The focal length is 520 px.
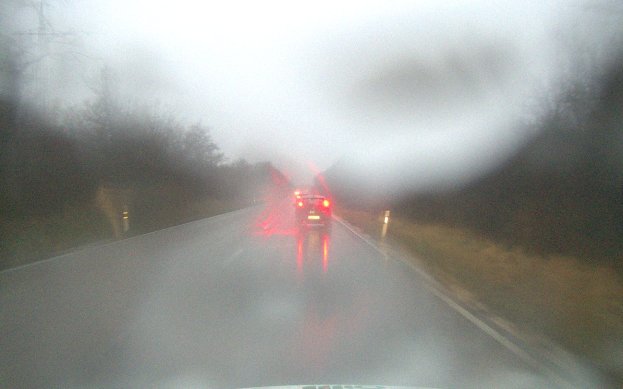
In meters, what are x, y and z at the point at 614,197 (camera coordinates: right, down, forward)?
(7.21, 0.15, 12.71)

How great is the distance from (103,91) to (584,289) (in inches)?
1202

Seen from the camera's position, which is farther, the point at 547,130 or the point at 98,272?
the point at 547,130

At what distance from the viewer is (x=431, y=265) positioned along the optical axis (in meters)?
11.3

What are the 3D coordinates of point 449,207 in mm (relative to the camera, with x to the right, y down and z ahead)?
(6816, 815, 26892)

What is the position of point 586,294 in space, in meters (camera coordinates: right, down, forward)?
(4.51, 1.64, 8.73)

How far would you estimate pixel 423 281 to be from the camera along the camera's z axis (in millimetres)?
9355

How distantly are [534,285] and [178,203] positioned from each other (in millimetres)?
35090

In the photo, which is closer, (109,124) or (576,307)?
(576,307)

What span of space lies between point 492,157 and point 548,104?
17.0 ft

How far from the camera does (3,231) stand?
1603 centimetres

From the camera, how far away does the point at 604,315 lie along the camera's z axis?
23.3 feet

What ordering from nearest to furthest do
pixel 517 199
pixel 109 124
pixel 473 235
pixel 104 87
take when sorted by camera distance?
1. pixel 517 199
2. pixel 473 235
3. pixel 109 124
4. pixel 104 87

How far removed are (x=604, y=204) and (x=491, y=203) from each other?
6.63 m

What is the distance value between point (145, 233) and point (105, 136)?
44.6 feet

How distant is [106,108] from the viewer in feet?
97.3

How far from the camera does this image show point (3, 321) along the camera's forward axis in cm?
620

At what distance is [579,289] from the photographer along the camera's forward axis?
9167mm

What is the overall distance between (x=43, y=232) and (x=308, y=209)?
10.3 meters

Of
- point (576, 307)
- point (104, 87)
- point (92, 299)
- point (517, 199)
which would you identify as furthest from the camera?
point (104, 87)

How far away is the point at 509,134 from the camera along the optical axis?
63.6 ft

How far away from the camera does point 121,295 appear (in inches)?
302
